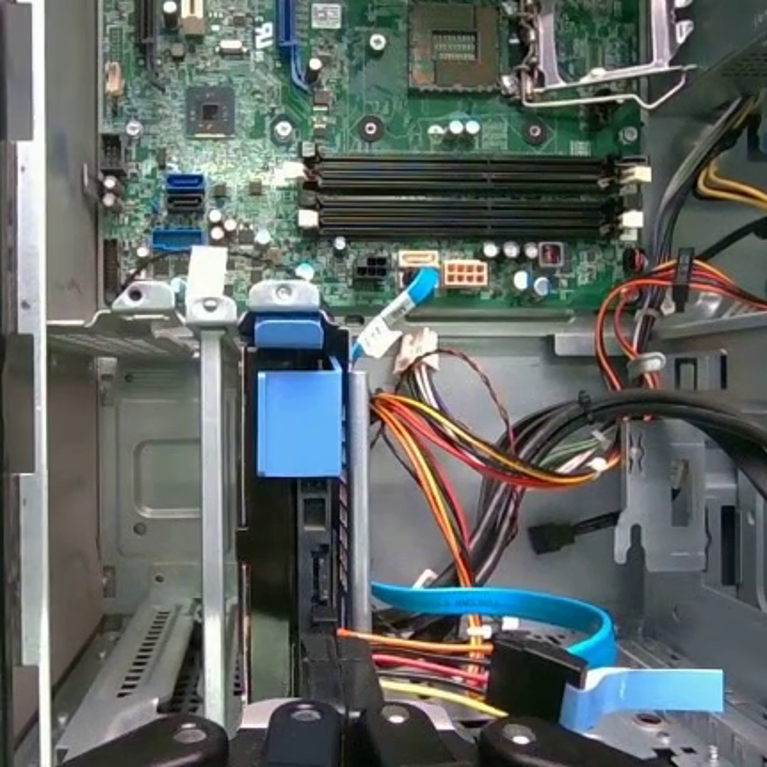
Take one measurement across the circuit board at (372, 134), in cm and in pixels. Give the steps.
Real size ~ 23.9 cm
Opposite edges: (104, 134), (639, 134)
Size in the image = 639 - 104 = 535 px
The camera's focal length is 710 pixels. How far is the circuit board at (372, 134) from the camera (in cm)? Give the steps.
Distance = focal length * real size / size in the image = 710 * 23.9 / 535 = 31.7 cm
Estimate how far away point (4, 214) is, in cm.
15.7
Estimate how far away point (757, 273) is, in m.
0.33
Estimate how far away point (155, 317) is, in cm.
18.2
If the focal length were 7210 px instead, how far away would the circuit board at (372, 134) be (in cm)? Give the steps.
Distance = focal length * real size / size in the image = 7210 * 23.9 / 535 = 322.1 cm
